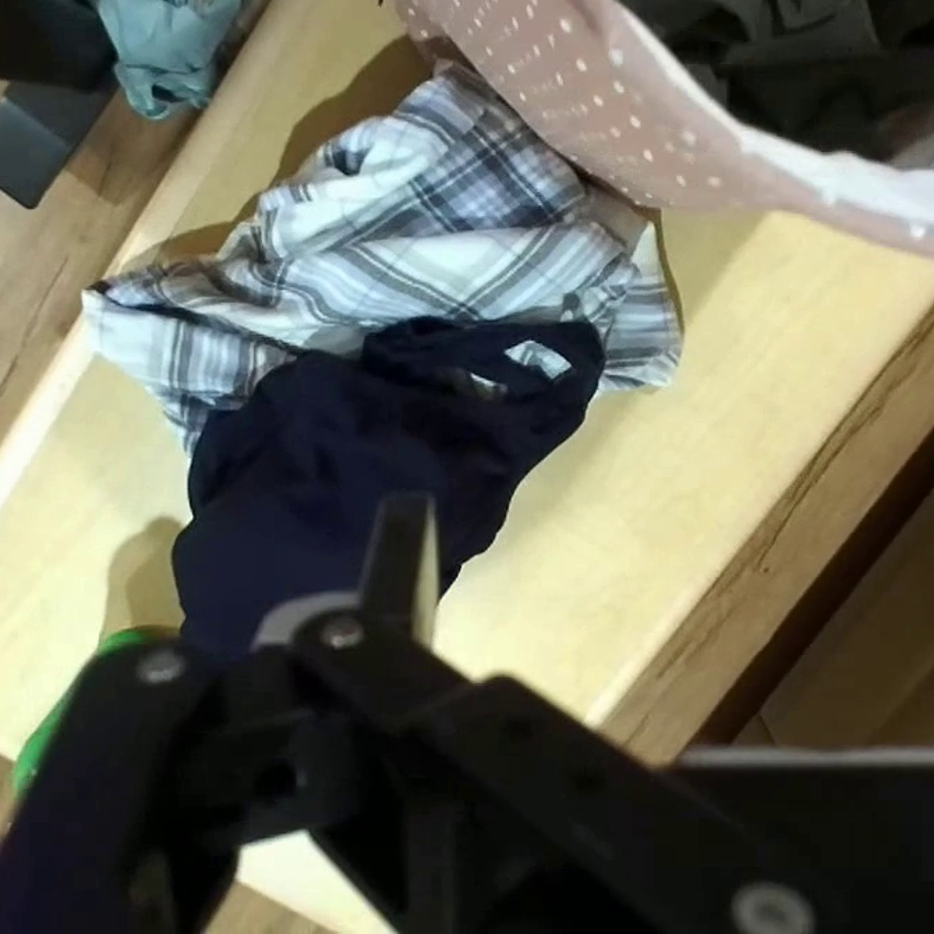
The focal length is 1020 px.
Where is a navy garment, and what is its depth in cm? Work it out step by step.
Location: (368, 427)
Edges: (177, 537), (589, 399)
Size in pixels = √((589 - 177)² + (537 - 399)²) = 434 px
Physical size ≈ 27.9 cm
Depth = focal length × physical size / size in pixels = 1020 × 27.9 / 434 = 65.6 cm
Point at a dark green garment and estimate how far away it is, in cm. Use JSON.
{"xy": [827, 25], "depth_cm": 50.3}
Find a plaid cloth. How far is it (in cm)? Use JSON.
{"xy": [437, 220], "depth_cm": 60.2}
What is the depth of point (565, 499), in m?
0.769
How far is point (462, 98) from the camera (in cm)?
58.9
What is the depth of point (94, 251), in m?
1.153
